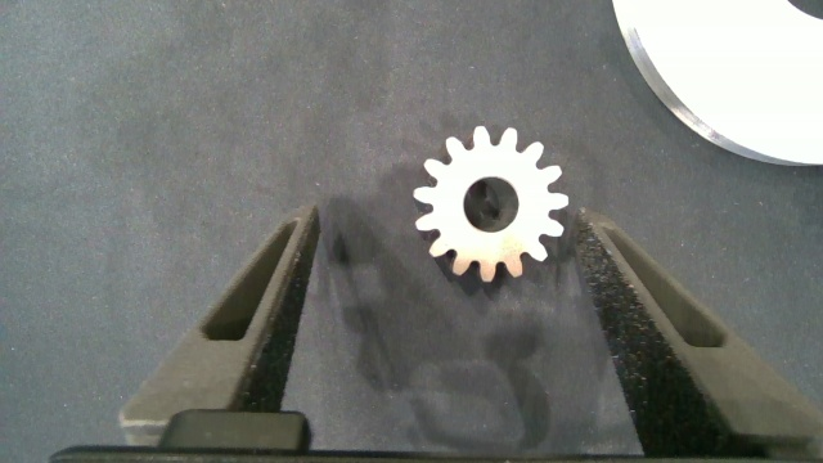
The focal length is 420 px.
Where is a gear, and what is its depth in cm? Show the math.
Pixel: (484, 162)
Edges: (415, 198), (552, 209)
Apparent span = sqrt((552 - 415)^2 + (209 - 198)^2) = 137 px
True span: about 3.8 cm
Distance from the camera = focal length * true span / apparent span = 420 * 3.8 / 137 = 11.6 cm
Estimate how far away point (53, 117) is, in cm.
13.3
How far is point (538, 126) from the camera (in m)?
0.14
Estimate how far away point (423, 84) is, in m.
0.14
